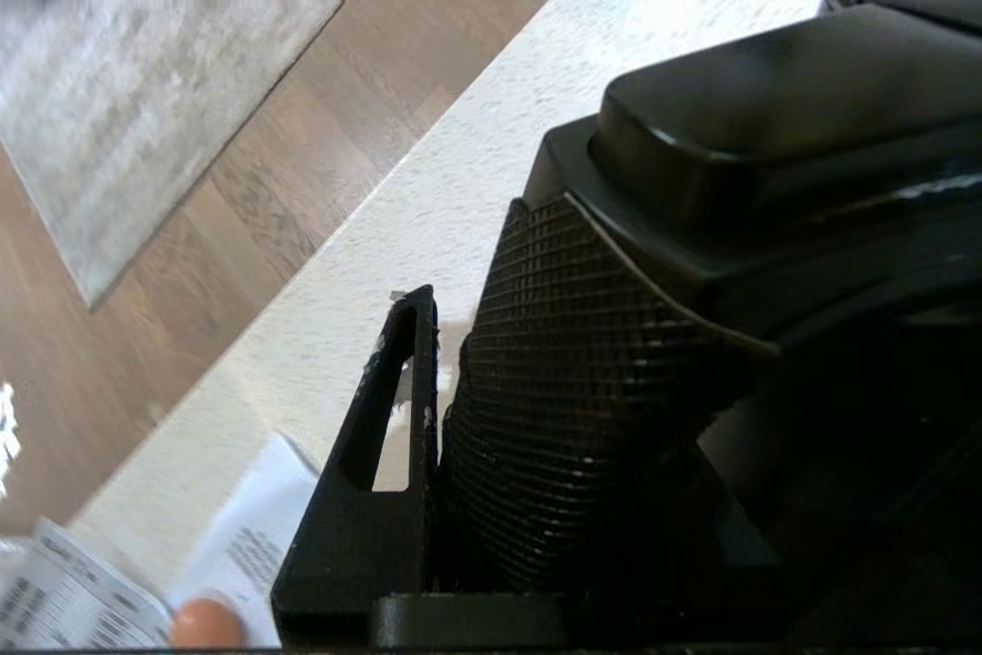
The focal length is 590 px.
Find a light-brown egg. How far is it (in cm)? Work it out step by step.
Location: (206, 626)
Opposite edges: (174, 622), (240, 622)
Span in the image = 240 - 174 = 66 px
True span ≈ 4.5 cm
Depth = focal length · true span / span in the image = 590 · 4.5 / 66 = 40.2 cm
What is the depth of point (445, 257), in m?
0.416
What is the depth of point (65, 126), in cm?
209.6
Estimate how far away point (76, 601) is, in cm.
46.5
